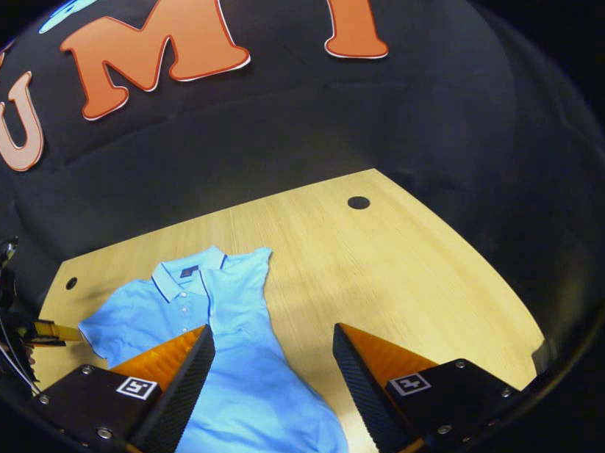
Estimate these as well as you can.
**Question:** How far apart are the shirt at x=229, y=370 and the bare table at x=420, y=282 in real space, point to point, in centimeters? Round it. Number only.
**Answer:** 31

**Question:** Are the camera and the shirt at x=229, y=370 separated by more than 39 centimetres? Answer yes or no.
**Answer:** No

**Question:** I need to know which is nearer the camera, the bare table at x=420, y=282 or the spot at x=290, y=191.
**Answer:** bare table at x=420, y=282

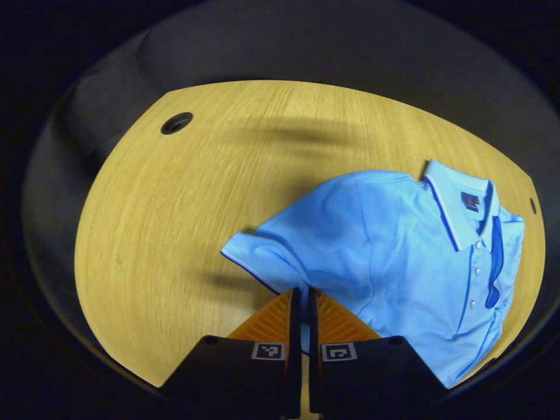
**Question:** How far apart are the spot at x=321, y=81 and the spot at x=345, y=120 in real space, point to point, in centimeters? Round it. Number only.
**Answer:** 12

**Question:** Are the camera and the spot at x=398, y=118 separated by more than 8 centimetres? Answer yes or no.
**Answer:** Yes

